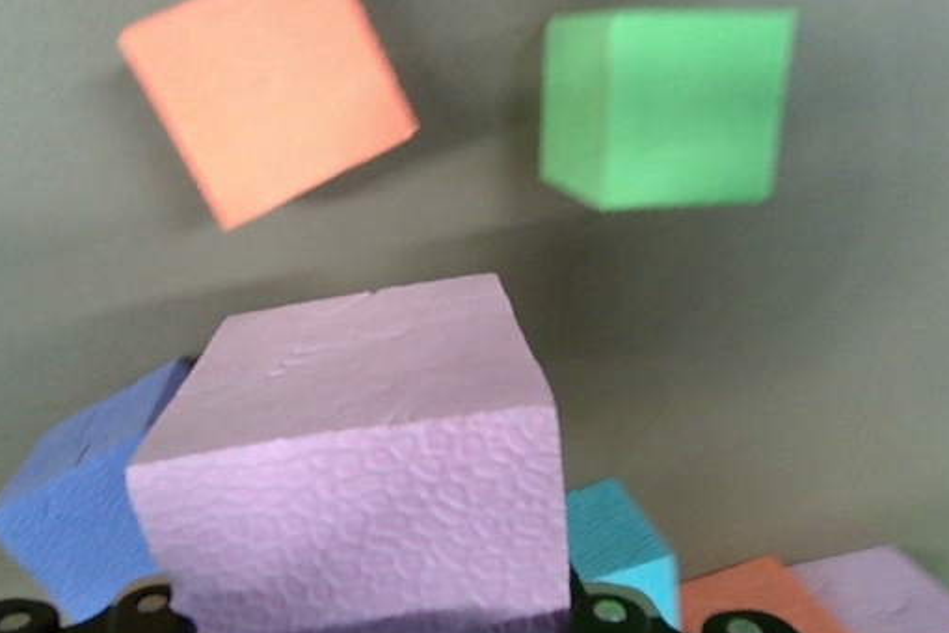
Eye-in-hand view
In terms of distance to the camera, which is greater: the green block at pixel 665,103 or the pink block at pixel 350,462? green block
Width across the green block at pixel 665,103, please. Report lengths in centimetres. 8.1
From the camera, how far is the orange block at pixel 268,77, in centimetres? 19.9
